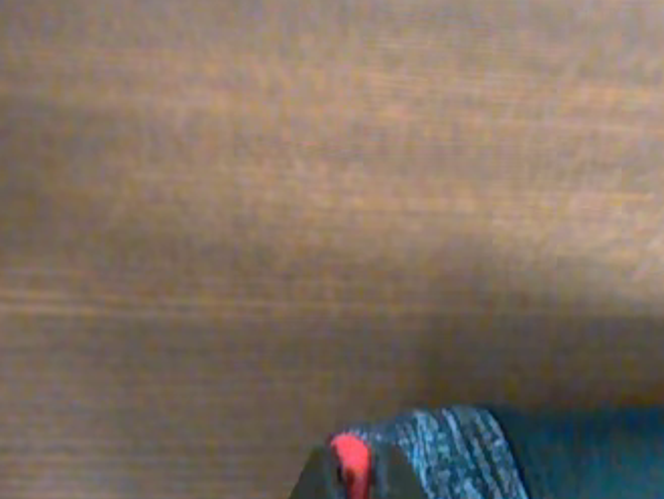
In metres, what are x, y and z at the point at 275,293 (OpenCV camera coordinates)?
(-0.014, 0.011, 0.167)

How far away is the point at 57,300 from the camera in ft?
0.54

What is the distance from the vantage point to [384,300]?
0.550ft

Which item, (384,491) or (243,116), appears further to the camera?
(243,116)

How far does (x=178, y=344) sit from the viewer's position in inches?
6.48

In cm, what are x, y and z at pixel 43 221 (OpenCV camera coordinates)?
(-7.2, -0.7, 16.7)

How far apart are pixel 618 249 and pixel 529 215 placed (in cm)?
2.6

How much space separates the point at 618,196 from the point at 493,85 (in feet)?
0.15

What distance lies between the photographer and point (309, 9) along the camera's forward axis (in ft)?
0.58

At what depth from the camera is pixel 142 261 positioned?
167mm

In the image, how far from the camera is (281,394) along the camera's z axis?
0.538ft

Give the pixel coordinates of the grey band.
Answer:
(469,487)

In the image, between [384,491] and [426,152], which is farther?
[426,152]

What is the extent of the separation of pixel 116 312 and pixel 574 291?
0.12 meters

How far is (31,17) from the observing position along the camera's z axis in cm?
17.4

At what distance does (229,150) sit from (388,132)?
4.2cm

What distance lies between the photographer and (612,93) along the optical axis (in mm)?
176
